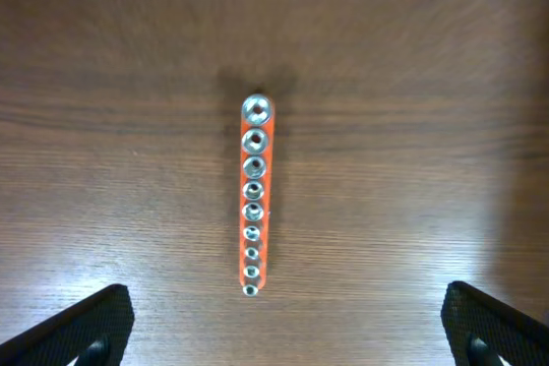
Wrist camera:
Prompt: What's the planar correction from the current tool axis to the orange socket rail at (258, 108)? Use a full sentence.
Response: To center the orange socket rail on the tool axis, the gripper moves 0.02 m left and 0.03 m up.

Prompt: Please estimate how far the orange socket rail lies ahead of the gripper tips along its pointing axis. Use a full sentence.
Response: Along the tool axis, the orange socket rail sits beyond the tool tip by 0.10 m.

